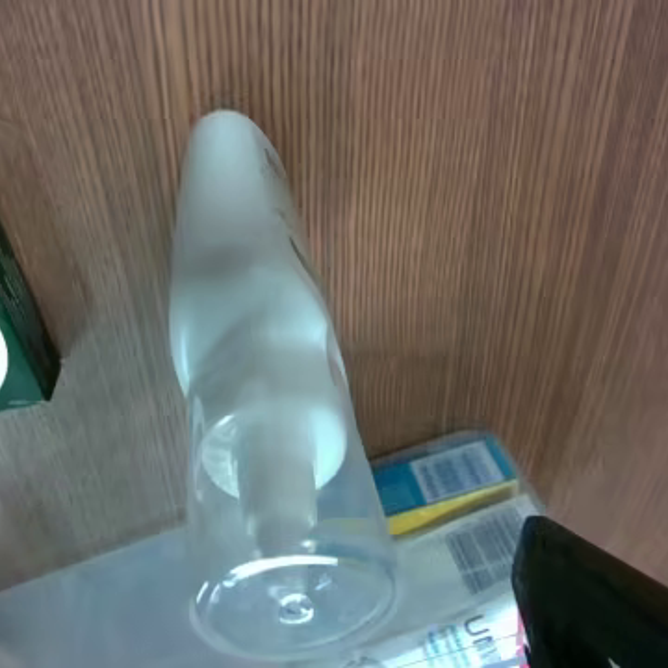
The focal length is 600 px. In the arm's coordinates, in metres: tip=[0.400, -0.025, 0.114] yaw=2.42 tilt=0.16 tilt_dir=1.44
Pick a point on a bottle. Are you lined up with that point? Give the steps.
Bottle: pixel (288, 535)
Where the gripper would land: (244, 548)
Error right in the image ≈ 0.005 m
Error up in the image ≈ 0.012 m
Image right, in the arm's axes = (cos(yaw), sin(yaw)) = (cos(2.42), sin(2.42)) = (-0.751, 0.661)
Image up, in the arm's axes = (-sin(yaw), cos(yaw)) = (-0.661, -0.751)
Move = error right × image right + error up × image up = 0.005 × (-0.751, 0.661) + 0.012 × (-0.661, -0.751) = (-0.012, -0.006) m
New position = tip + move = (0.400, -0.025) + (-0.012, -0.006) = (0.388, -0.031) m
Distance to move = √((-0.012)² + (-0.006)²) = 0.013 m
Lined up (within 0.02 m)? 0.013 < 0.02, so yes
